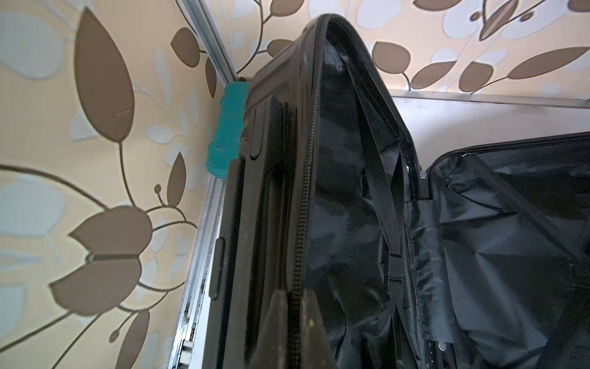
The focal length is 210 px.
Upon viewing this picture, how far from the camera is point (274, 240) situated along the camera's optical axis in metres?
0.108

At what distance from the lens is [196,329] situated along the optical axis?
1.495ft

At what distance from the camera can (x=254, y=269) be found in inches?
4.15

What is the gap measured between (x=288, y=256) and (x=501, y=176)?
0.367 m

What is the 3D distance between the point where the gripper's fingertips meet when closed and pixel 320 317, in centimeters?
2.3

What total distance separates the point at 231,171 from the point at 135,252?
34.9 centimetres

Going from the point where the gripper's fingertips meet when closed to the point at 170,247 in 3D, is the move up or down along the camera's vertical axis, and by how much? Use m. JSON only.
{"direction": "down", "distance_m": 0.078}

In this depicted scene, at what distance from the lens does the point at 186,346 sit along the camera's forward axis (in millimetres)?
450

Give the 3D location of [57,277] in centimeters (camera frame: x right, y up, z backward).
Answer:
(-29.2, -10.9, -25.4)

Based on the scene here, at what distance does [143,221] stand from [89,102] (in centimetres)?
19.0

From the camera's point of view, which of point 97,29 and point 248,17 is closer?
point 97,29

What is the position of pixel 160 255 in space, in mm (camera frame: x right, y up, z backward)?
(-271, -139, -420)

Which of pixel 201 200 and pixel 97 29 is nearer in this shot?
pixel 97 29

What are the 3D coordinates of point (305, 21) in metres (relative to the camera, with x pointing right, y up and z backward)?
(0.024, 0.322, -0.439)

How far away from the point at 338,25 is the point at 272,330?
171mm

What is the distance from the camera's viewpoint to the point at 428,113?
53.7 centimetres

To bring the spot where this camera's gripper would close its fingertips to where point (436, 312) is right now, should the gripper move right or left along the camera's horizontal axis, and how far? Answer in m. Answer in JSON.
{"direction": "right", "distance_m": 0.179}

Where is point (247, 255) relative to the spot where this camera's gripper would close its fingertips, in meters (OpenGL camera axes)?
(-0.025, 0.015, -0.013)

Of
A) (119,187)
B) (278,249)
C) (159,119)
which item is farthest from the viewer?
(159,119)

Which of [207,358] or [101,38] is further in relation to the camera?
[101,38]

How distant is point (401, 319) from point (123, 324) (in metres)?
0.440

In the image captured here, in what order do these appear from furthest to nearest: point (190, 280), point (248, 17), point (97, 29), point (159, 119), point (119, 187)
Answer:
point (190, 280) → point (248, 17) → point (159, 119) → point (119, 187) → point (97, 29)

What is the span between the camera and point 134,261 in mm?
361

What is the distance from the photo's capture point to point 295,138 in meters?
0.113

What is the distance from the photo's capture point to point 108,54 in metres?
0.284

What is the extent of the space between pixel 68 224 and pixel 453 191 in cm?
53.8

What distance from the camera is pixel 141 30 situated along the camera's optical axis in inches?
12.96
